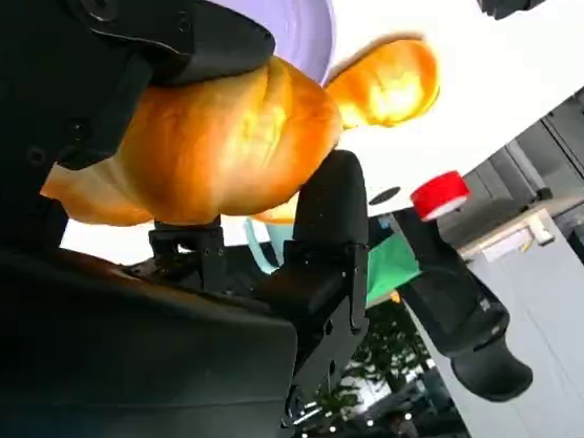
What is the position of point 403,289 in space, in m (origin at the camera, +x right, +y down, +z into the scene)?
(0.387, 0.244, 1.413)

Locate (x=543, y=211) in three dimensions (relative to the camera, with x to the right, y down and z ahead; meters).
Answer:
(0.981, -0.029, 1.565)

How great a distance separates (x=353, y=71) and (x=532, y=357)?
6.878 feet

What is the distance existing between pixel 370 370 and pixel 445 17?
4.487 m

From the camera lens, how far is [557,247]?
177.3 cm

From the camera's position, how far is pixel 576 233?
191.0 cm

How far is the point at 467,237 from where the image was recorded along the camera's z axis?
1818 millimetres

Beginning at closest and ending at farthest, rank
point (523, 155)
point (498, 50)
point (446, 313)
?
point (498, 50), point (446, 313), point (523, 155)

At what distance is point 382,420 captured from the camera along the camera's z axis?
16.165 feet

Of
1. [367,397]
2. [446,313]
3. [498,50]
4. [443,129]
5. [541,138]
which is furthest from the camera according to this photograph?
[367,397]

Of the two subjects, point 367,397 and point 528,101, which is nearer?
point 528,101

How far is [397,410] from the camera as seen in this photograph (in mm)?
4839

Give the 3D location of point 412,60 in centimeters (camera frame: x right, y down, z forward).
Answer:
(8.6, -11.4, 29.2)

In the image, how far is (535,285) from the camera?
1.855 m

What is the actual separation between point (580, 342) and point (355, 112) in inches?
77.94

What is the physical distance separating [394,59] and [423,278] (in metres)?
1.202

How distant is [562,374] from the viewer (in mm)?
1813

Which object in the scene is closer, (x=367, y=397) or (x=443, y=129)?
(x=443, y=129)

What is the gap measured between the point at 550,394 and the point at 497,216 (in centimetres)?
90.9

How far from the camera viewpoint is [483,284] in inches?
55.00

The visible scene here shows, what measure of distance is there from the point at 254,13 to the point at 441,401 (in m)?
5.416

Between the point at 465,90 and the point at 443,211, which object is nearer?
the point at 465,90

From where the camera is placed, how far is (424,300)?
4.500ft
